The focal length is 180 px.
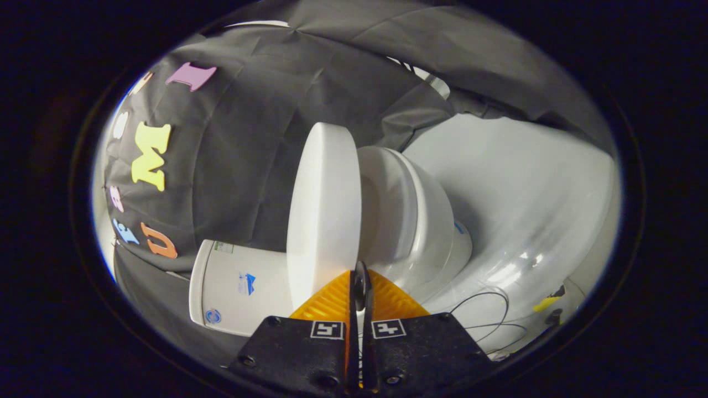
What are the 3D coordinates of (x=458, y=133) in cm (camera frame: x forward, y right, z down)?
(64.0, 43.6, -34.3)

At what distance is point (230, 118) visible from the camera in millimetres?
580

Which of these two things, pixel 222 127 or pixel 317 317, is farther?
pixel 222 127

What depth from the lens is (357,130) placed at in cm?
89.2

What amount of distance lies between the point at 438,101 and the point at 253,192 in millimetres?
1124

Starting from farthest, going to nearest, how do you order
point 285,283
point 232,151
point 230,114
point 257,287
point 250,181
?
point 250,181
point 232,151
point 230,114
point 285,283
point 257,287

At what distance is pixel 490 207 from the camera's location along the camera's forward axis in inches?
17.89

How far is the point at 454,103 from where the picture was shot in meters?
0.648

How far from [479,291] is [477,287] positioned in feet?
0.066

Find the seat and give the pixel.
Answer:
[387, 204]

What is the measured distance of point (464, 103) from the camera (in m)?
0.582

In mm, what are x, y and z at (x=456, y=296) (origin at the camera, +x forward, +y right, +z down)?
(430, 315, 351)

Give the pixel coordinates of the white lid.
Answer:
(323, 210)

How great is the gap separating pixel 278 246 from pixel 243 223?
1.077 ft

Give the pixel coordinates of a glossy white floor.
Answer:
(525, 193)

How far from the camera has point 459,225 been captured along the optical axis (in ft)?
1.617

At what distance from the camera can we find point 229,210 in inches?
32.35

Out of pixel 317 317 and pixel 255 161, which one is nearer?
pixel 317 317

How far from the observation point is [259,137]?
720 mm

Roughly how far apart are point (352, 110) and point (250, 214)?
0.874 m

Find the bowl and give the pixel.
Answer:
(437, 232)
